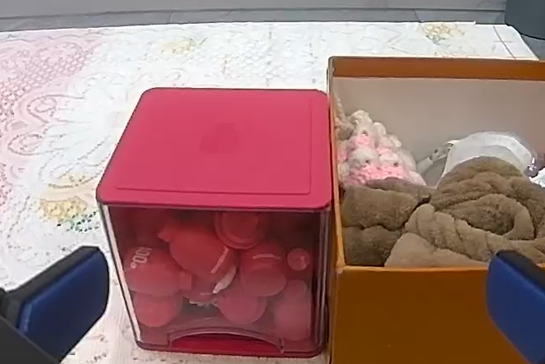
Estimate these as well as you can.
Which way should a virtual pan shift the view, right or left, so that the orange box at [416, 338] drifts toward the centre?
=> right
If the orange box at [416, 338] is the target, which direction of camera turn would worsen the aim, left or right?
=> left
